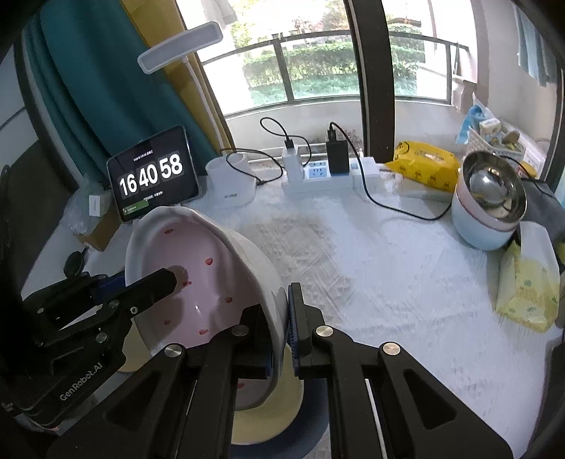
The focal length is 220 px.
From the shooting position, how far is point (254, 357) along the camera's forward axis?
68mm

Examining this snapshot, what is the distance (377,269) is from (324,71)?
6.037ft

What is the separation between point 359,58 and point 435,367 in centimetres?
55.2

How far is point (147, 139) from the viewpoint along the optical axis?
0.411 meters

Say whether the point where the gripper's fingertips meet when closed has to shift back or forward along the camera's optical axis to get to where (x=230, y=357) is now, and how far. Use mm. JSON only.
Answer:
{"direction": "back", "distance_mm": 66}

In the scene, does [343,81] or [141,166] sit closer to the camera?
[141,166]

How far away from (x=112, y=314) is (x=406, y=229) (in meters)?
0.352

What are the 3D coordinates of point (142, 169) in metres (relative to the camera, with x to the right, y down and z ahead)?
(-0.328, -0.146, 0.430)

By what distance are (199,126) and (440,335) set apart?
0.546 meters

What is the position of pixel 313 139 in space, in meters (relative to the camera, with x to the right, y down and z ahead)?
(0.293, -0.801, 1.777)

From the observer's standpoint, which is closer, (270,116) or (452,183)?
(452,183)

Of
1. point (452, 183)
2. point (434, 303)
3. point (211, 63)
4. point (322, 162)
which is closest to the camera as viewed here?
point (434, 303)

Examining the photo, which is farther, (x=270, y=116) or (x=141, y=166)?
(x=270, y=116)

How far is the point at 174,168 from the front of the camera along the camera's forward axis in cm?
43.6

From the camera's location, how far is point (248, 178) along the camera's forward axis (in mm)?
431

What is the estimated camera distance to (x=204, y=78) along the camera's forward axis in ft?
1.145

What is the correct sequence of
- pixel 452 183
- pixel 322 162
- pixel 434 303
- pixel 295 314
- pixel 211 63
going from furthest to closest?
1. pixel 211 63
2. pixel 322 162
3. pixel 452 183
4. pixel 434 303
5. pixel 295 314

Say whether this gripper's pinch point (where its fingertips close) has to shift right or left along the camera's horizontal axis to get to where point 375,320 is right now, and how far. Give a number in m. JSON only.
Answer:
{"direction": "right", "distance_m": 0.109}

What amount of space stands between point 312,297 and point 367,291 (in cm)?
7.0

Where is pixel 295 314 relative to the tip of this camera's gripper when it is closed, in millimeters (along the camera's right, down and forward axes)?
(6, -1, -42)

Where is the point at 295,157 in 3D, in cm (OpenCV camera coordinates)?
(2.6, -12.5, 35.8)

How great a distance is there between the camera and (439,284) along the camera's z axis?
21.7 cm

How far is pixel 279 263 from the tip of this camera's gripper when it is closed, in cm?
17.9

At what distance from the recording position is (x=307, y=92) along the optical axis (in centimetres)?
162.3

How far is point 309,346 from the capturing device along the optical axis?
7.2 cm

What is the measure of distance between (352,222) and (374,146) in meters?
0.261

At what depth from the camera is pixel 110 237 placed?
0.453 m
